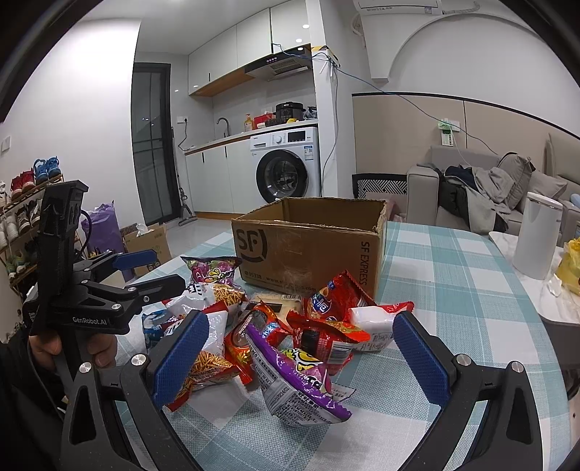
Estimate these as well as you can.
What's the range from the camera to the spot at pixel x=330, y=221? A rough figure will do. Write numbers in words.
thirty-nine centimetres

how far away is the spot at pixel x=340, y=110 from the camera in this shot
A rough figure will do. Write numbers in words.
one hundred fifty-three centimetres

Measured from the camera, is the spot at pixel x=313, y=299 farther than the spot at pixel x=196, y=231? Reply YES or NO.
NO

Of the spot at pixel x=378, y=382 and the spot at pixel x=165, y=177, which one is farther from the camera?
the spot at pixel x=165, y=177

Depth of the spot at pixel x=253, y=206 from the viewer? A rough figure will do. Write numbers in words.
two hundred eighteen centimetres

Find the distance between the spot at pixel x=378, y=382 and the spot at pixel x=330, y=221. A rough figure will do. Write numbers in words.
twenty-eight centimetres

